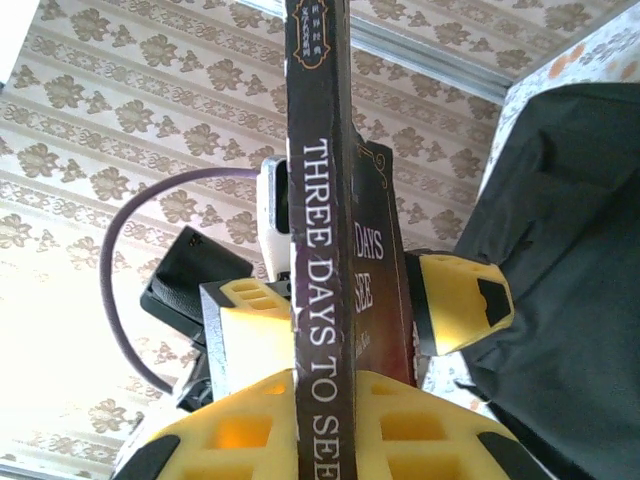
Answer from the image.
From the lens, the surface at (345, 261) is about 65 millimeters away.
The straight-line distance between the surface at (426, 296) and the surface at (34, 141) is 828 millimeters.
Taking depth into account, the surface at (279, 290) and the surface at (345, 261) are 156 millimeters apart.
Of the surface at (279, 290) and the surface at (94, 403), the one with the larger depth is the surface at (94, 403).
